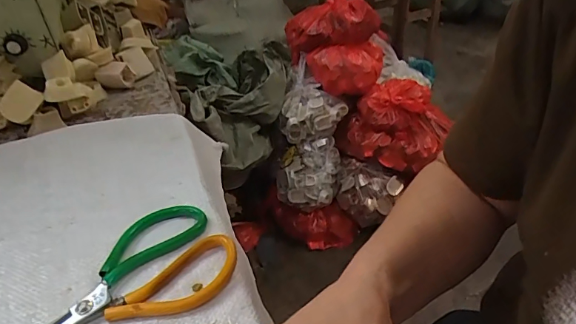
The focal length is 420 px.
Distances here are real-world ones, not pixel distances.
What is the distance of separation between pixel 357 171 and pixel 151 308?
99.7cm

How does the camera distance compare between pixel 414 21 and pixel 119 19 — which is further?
pixel 414 21

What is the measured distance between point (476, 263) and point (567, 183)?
116 mm

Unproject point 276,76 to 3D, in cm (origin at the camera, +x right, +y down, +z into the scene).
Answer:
(-3.3, -24.6, 121.1)

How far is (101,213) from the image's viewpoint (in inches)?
16.22

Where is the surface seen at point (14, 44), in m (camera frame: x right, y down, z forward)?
(-0.340, -0.146, 0.523)

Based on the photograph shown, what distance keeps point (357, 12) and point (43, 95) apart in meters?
0.960

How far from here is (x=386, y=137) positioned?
1187 millimetres

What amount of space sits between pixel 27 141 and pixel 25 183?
2.65 inches

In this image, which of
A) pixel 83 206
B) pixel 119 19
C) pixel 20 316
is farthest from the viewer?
pixel 119 19

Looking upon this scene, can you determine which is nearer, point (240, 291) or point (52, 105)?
point (240, 291)

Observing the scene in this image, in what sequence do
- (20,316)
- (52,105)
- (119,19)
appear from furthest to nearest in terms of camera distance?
1. (119,19)
2. (52,105)
3. (20,316)

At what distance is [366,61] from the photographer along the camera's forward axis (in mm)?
1217

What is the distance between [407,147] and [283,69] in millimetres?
432

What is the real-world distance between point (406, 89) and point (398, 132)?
0.131m

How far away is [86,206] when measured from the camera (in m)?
0.419

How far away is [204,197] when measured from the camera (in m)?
0.419

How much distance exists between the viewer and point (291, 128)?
1.229m

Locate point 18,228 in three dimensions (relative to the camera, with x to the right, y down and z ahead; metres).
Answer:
(-0.258, 0.064, 0.403)

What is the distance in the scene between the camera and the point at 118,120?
0.521m

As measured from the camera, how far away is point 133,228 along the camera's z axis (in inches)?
14.89

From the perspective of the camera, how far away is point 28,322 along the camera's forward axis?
0.324 m
